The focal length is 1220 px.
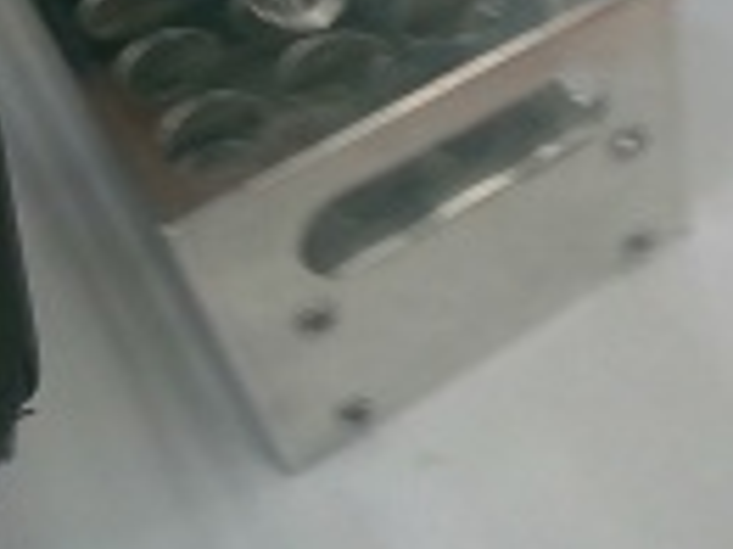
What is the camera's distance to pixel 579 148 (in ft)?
0.76

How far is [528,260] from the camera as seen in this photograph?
9.62 inches

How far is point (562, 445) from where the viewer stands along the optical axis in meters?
0.24

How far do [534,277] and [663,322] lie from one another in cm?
2.9

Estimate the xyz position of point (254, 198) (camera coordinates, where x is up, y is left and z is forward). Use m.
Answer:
(0.013, 0.018, 0.203)

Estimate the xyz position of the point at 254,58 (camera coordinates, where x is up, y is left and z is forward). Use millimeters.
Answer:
(39, 19, 220)

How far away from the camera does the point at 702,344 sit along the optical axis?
0.24 m

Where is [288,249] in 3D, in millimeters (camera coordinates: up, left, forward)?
(5, 13, 213)

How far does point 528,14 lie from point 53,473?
13.8cm

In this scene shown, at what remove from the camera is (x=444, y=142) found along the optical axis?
0.753 feet

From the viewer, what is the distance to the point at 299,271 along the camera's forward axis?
0.22 meters

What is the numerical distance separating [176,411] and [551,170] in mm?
97

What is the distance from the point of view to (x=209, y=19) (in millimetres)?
232

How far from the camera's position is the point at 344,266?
223 mm

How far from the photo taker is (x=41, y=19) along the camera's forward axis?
24.7 cm

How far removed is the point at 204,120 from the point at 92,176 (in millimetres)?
117

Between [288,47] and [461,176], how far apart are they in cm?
4.0
